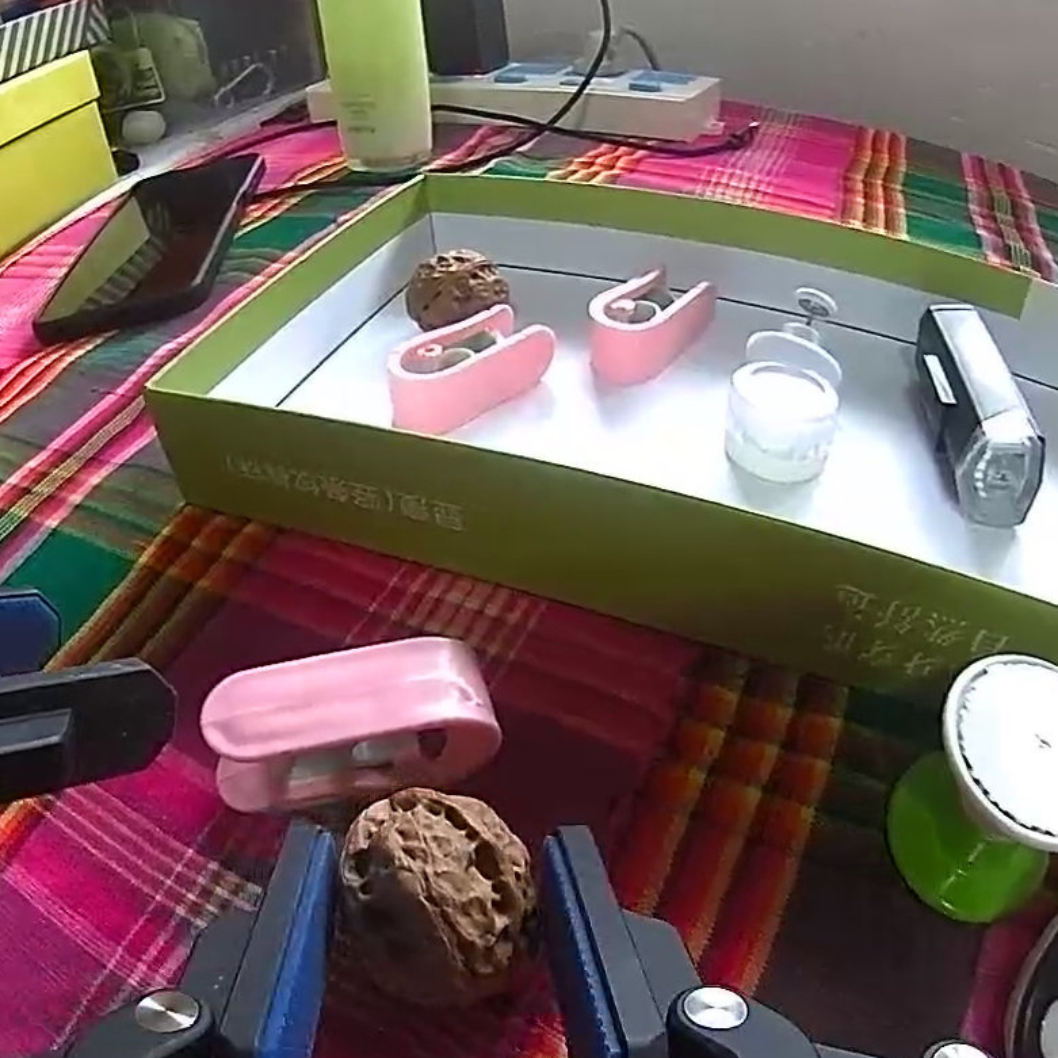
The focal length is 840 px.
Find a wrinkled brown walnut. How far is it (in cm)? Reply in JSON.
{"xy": [438, 901], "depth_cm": 10.4}
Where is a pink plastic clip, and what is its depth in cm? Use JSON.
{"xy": [348, 724], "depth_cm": 12.9}
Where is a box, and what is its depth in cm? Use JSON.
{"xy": [570, 533], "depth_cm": 15.1}
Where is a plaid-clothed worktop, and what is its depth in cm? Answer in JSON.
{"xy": [107, 915], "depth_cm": 13.6}
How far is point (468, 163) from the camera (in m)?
0.356
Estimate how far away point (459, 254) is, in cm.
22.7
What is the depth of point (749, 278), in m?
0.230
